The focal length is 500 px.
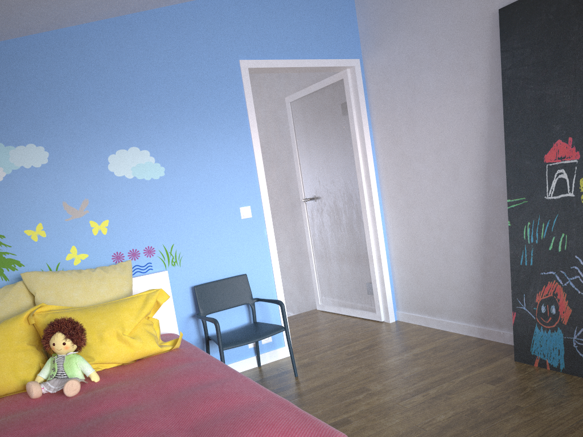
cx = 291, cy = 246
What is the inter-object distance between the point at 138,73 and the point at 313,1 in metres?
1.48

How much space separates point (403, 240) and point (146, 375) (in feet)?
7.74

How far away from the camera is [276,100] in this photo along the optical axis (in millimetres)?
5281

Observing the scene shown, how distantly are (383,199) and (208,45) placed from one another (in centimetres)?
176

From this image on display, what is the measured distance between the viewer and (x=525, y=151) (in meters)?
2.78

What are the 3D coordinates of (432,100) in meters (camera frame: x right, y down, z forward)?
(0.96, -0.99, 3.43)

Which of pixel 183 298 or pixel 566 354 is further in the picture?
pixel 183 298

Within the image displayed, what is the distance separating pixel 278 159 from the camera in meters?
5.47

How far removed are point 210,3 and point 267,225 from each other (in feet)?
5.03

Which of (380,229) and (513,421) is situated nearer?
(513,421)

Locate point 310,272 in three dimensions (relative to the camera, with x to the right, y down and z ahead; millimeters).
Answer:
(201, 275, 5317)

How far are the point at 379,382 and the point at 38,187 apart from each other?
2.27 m

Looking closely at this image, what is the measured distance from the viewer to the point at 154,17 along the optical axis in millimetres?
3196

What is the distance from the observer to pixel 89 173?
302 centimetres

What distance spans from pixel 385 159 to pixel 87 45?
2.24 m

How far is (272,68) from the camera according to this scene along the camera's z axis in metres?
3.62

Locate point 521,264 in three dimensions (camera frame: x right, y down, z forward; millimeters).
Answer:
(1304, 106, 2861)

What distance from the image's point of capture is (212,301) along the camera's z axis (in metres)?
3.33

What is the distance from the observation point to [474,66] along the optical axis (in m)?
3.10

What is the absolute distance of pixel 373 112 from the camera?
399 centimetres

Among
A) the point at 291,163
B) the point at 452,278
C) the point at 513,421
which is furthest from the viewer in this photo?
the point at 291,163

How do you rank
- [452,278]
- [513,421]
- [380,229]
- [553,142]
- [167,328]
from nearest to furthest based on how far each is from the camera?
[513,421] < [553,142] < [167,328] < [452,278] < [380,229]
